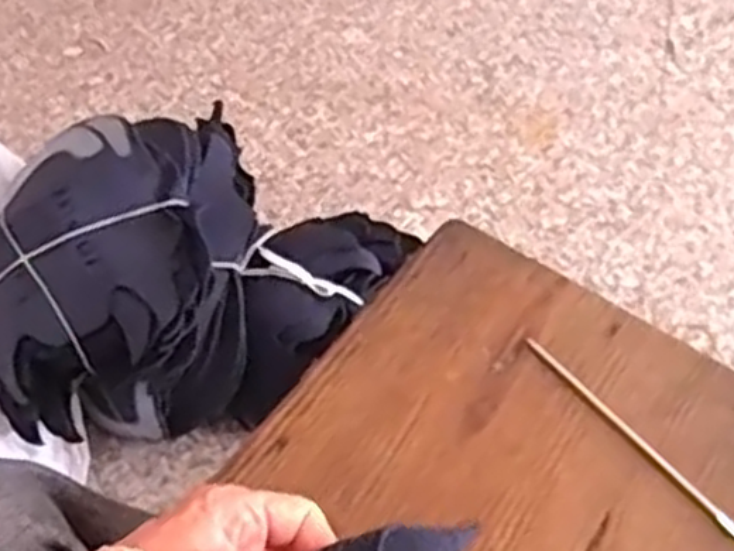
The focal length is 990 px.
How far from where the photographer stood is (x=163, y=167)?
0.821m

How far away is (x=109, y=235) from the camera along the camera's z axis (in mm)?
788

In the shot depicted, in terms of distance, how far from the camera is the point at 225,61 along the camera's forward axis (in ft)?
3.985

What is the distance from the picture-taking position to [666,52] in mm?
1205

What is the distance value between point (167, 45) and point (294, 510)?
0.939 m

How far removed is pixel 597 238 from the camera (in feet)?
3.471

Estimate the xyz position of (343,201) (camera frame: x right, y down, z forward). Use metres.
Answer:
(-0.026, -0.083, 1.107)

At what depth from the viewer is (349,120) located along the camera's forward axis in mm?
1165

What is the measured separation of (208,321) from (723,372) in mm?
482

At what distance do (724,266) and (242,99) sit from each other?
0.577 meters

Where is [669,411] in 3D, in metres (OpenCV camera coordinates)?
(0.146, 0.066, 0.478)

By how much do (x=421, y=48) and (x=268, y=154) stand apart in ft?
0.820

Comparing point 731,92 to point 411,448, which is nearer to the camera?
point 411,448

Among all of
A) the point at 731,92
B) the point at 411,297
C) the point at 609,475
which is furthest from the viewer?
the point at 731,92

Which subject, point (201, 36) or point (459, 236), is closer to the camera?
point (459, 236)

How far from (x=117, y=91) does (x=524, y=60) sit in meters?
0.500

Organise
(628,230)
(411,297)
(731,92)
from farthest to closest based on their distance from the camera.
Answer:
(731,92), (628,230), (411,297)

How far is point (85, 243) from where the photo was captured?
0.790 meters

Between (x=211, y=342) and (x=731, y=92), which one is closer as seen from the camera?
(x=211, y=342)

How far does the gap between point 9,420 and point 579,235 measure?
0.602 m

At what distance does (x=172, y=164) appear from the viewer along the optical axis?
83.3 cm

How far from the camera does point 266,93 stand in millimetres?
1186

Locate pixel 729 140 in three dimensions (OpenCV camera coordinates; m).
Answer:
(0.412, -0.153, 1.129)
